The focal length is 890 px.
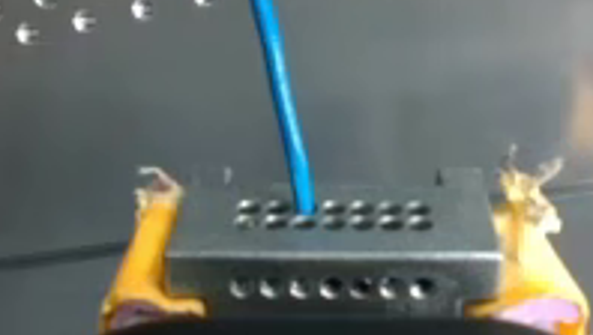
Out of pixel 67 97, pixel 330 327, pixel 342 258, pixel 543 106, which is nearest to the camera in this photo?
pixel 330 327

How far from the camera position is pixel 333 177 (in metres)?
0.26

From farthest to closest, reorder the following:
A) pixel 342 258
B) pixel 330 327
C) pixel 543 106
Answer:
pixel 543 106, pixel 342 258, pixel 330 327

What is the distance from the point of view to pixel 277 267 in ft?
0.36

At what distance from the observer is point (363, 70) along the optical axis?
0.24 meters

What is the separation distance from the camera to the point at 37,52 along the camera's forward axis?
27.7cm

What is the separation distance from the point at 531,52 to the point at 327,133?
60mm

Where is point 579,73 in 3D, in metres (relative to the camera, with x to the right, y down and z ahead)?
(0.072, -0.024, 0.227)

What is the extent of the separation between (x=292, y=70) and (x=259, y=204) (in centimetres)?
13.6

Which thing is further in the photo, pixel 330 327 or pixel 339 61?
pixel 339 61

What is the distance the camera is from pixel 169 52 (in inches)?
10.35

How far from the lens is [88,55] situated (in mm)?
272

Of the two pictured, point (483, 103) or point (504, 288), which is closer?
point (504, 288)

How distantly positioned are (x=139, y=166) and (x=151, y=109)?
18mm

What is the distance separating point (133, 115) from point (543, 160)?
0.12 meters

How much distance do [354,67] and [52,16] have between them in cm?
9.5

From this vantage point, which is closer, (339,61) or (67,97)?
(339,61)

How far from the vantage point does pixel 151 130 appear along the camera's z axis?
27.0 centimetres

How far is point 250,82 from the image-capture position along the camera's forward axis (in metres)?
0.26

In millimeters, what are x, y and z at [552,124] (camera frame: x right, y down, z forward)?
(67, -11, 232)

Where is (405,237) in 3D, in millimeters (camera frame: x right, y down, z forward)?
(14, 9, 112)

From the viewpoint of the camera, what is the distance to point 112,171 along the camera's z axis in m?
0.28
